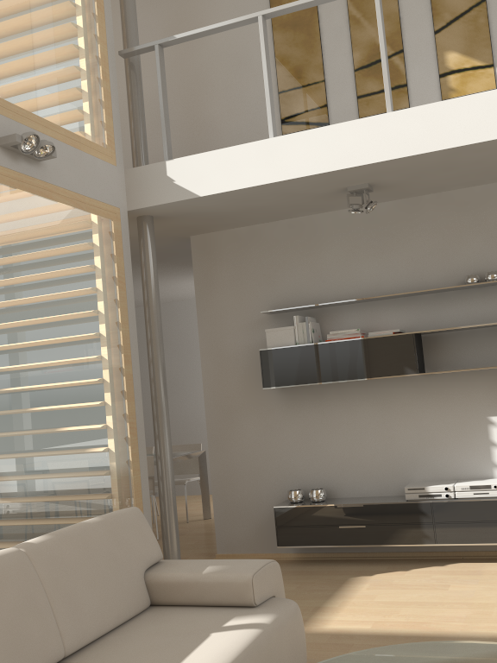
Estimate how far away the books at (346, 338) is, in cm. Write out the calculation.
Edges: (326, 339), (365, 336)
True span ≈ 29.5 cm
Span in pixels = sqrt((365 - 326)^2 + (339 - 336)^2) = 39 px
Focal length ≈ 770 px
Depth = focal length * true span / span in pixels = 770 * 29.5 / 39 = 582.4 cm
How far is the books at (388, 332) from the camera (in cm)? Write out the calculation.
Edges: (367, 335), (403, 331)
True span ≈ 26.6 cm
Span in pixels = sqrt((403 - 367)^2 + (335 - 331)^2) = 36 px
Depth = focal length * true span / span in pixels = 770 * 26.6 / 36 = 568.9 cm
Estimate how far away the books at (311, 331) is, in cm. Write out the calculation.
Edges: (310, 316), (311, 343)
True span ≈ 20.4 cm
Span in pixels = sqrt((311 - 310)^2 + (343 - 316)^2) = 27 px
Depth = focal length * true span / span in pixels = 770 * 20.4 / 27 = 581.8 cm
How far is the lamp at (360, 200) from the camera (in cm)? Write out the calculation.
Edges: (347, 202), (377, 203)
True span ≈ 20.7 cm
Span in pixels = sqrt((377 - 347)^2 + (203 - 202)^2) = 30 px
Depth = focal length * true span / span in pixels = 770 * 20.7 / 30 = 531.3 cm
